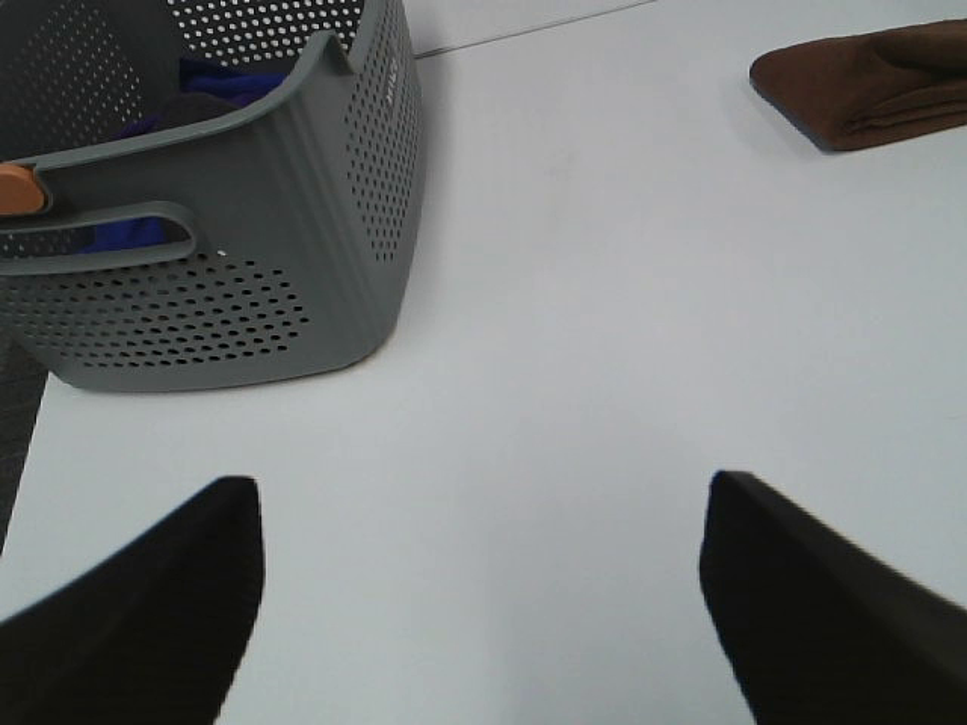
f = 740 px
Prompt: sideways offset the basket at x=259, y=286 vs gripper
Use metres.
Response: 0.110 m left.

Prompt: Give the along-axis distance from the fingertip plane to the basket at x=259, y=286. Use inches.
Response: 10.5 in.

